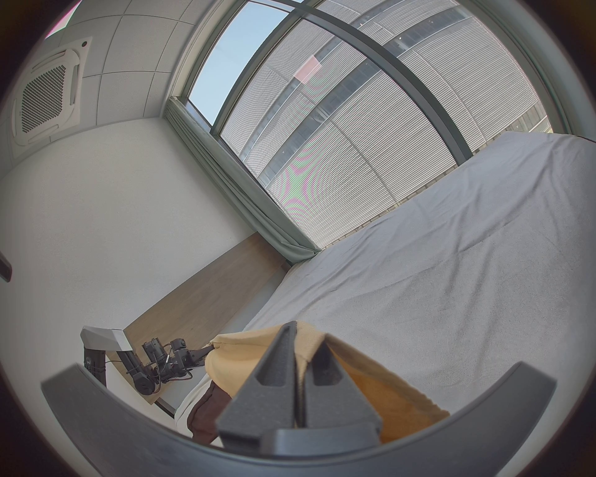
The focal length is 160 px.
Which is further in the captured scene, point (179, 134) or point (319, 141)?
point (179, 134)

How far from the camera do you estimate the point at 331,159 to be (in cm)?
110.4

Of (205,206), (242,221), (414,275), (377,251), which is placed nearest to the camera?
(414,275)

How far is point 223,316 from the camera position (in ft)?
3.104

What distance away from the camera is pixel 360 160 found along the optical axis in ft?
3.335

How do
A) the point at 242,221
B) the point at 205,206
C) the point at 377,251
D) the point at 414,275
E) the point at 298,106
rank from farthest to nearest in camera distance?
the point at 242,221
the point at 205,206
the point at 298,106
the point at 377,251
the point at 414,275

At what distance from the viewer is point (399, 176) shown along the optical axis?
37.11 inches

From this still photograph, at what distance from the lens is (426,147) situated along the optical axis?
2.555 ft

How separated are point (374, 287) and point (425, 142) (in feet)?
3.310

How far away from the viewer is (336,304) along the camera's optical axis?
547 millimetres

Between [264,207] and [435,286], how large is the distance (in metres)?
1.254

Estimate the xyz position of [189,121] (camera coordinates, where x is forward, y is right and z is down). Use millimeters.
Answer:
(1255, -1118, -1215)

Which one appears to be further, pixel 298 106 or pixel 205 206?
pixel 205 206

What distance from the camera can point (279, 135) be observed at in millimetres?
1203

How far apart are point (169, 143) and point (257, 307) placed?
1930 millimetres

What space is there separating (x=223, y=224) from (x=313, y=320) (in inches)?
44.89

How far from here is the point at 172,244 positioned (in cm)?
98.0

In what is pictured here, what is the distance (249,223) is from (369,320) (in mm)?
1309

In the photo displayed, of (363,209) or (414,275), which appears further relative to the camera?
(363,209)

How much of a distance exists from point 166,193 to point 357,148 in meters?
1.537

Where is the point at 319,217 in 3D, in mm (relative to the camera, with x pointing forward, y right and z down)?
(1337, 188, -175)

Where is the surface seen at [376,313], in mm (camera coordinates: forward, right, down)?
(379, 213, 199)

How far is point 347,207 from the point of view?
3.948ft
